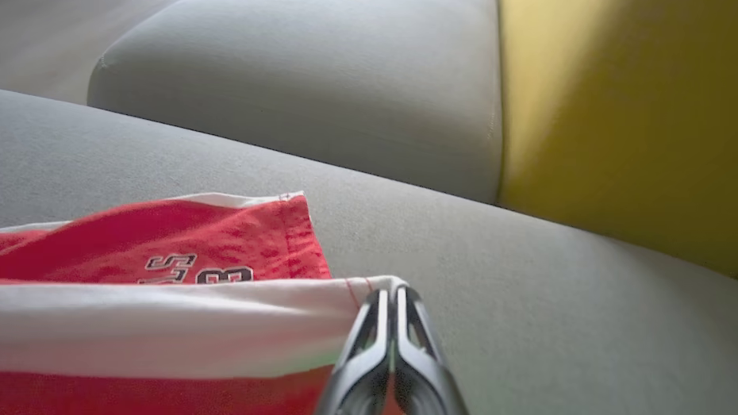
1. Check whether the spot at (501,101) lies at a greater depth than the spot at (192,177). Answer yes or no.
Yes.
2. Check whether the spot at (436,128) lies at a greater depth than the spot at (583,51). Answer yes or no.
Yes.
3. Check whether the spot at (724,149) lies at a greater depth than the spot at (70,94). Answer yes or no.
No.
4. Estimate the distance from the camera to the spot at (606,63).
335 mm.
